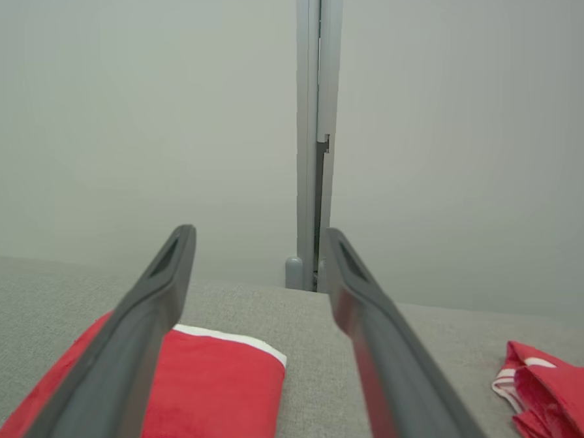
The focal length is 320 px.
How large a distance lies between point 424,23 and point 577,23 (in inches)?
7.72

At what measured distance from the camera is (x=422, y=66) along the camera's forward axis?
0.49 metres

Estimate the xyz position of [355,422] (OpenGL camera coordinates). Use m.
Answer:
(0.046, -0.148, -0.235)

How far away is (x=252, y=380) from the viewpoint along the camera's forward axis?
0.23 metres

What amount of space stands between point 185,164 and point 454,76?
492 mm

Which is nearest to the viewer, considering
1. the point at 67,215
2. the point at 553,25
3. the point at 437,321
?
the point at 437,321

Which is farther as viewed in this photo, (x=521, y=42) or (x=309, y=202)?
(x=309, y=202)

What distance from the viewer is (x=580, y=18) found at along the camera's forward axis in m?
0.43

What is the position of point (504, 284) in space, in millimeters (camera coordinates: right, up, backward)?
(389, -121, -614)

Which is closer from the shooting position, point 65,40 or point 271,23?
point 271,23

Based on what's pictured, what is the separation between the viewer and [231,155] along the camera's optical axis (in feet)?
2.01

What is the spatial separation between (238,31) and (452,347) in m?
0.54

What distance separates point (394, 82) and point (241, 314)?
1.361 ft

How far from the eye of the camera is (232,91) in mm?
559

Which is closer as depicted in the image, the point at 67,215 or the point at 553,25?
the point at 553,25

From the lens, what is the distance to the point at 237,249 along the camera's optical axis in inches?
27.62

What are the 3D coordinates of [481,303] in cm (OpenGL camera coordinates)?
(36.3, -16.2, -63.9)

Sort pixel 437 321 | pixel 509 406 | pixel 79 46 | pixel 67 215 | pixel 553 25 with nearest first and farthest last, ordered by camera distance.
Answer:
1. pixel 509 406
2. pixel 437 321
3. pixel 553 25
4. pixel 79 46
5. pixel 67 215

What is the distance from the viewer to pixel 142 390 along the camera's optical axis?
6.2 centimetres

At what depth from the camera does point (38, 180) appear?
0.73 metres

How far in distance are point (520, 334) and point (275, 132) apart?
0.45 meters

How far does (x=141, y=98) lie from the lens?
0.59 m

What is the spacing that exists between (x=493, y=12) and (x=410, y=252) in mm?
392
